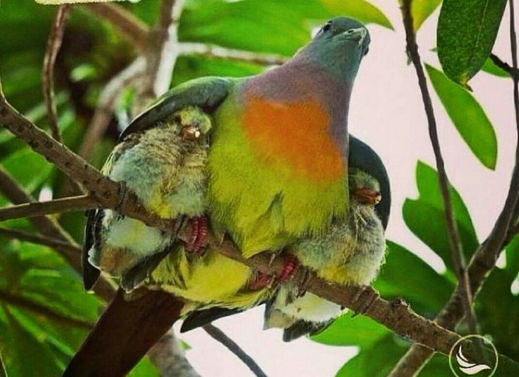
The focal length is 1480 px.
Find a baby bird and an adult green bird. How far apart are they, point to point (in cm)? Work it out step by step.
Baby bird: at (339, 252), depth ~ 85.2 cm
Adult green bird: at (274, 141), depth ~ 83.4 cm
Gap in the image plane ~ 7.4 cm
Depth gap = 85.2 - 83.4 = 1.8 cm
Straight-line distance = sqrt(gap in the image plane**2 + depth gap**2) = sqrt(7.4**2 + 1.8**2) = 7.6 cm
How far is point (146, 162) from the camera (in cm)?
82.1
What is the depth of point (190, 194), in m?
0.828
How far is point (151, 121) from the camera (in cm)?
85.1
